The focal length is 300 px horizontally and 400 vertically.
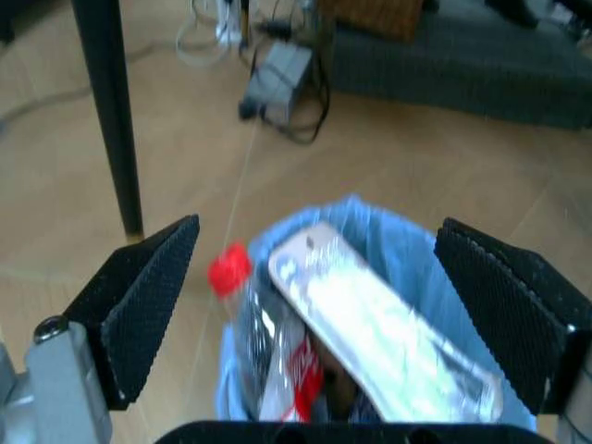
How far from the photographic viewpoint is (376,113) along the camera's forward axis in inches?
34.44

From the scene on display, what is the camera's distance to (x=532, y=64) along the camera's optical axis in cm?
86.7

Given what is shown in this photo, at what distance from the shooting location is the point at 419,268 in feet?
1.00

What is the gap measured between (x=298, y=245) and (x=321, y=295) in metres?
0.04

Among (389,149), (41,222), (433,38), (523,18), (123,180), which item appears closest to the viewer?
(123,180)

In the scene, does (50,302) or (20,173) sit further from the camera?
(20,173)

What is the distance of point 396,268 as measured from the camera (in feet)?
1.03

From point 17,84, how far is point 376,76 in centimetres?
105.0

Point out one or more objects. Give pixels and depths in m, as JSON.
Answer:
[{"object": "packet", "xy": [370, 325], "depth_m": 0.245}, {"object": "bin", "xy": [388, 231], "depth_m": 0.308}]

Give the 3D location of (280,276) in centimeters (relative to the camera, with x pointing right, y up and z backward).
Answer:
(-1.2, -3.3, -25.0)

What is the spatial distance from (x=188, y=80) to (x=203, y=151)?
279 mm

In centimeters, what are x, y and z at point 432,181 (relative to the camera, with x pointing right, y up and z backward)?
(33.7, 7.6, -72.9)

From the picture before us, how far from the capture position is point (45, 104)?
0.82 m

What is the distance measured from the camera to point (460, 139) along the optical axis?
82.8cm

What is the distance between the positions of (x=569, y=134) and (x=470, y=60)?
338 mm

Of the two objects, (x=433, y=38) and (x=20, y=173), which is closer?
(x=20, y=173)

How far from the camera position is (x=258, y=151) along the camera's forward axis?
754mm

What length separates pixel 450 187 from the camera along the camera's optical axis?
0.72 m
